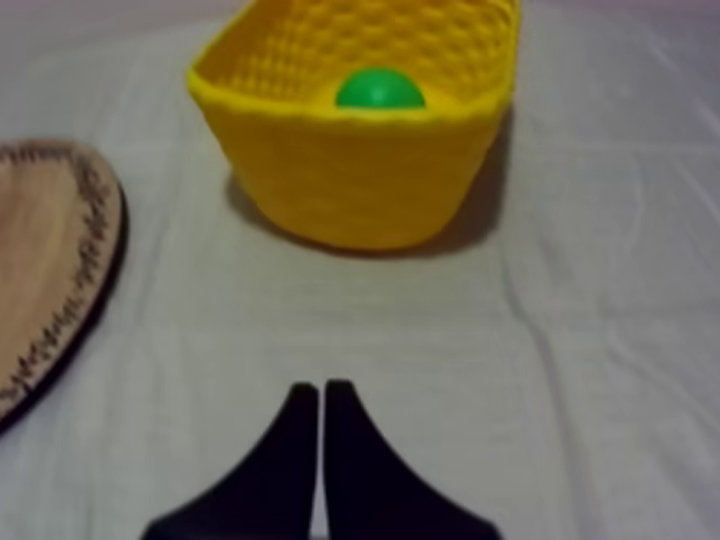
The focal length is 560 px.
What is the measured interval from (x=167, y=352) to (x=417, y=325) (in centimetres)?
14.0

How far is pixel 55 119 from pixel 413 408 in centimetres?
42.8

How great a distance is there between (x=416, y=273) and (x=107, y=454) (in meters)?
0.201

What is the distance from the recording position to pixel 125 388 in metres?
0.283

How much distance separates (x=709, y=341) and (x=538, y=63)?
312 mm

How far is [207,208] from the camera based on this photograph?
0.372 metres

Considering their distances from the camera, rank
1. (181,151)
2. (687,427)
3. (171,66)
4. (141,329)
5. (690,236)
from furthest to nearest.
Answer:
1. (171,66)
2. (181,151)
3. (690,236)
4. (141,329)
5. (687,427)

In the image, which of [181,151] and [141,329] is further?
[181,151]

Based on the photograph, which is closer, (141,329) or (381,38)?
(141,329)

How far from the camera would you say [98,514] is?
23.5 cm

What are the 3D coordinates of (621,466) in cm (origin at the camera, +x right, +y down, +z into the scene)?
(13.0, 9.7, 24.3)

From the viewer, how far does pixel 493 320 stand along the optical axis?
303 mm

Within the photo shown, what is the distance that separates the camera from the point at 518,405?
0.269 m

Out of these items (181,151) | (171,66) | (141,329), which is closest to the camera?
(141,329)

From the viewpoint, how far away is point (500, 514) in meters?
0.233

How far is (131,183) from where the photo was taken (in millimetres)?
394

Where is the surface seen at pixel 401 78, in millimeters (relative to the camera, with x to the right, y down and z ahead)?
(29, -133, 370)

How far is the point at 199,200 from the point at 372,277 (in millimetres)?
141

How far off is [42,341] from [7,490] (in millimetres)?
92

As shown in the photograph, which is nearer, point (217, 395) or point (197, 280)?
point (217, 395)

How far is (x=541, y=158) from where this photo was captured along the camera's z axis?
0.393 m

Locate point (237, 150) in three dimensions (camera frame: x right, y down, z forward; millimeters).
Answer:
(-66, -65, 295)

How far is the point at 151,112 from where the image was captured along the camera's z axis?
456mm
